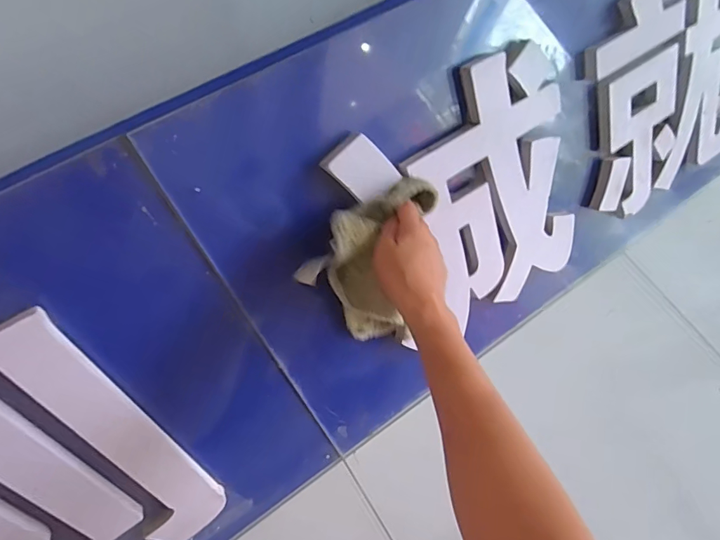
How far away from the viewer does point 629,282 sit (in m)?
0.718

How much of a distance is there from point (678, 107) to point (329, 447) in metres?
0.727

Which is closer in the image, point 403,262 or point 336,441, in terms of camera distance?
point 403,262

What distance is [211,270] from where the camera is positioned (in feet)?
1.391

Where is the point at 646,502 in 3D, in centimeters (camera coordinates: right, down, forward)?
(43.7, 35.5, 64.6)

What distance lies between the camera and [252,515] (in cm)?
56.8

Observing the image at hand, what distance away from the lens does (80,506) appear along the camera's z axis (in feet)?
1.446

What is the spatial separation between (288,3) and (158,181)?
0.468m

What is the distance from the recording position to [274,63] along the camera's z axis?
0.386 m

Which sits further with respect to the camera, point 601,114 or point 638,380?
point 638,380

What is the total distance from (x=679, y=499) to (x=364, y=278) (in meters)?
0.597

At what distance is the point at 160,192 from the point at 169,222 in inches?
1.12

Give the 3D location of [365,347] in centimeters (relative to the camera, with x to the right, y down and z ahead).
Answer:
(0.8, 10.9, 59.2)

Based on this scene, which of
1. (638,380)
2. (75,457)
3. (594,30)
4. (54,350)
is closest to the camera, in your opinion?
(54,350)

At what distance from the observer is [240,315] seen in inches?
17.90

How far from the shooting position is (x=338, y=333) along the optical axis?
0.560 metres

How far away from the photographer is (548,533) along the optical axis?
0.854ft

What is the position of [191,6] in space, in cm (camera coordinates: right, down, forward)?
(-24.5, -38.2, 61.6)

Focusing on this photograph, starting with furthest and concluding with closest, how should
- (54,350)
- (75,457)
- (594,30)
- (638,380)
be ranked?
(638,380) > (594,30) > (75,457) > (54,350)

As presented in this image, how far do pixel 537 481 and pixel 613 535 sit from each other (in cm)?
54.3

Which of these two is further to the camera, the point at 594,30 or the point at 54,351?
the point at 594,30

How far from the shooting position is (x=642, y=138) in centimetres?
63.5

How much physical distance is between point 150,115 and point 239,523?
508 mm
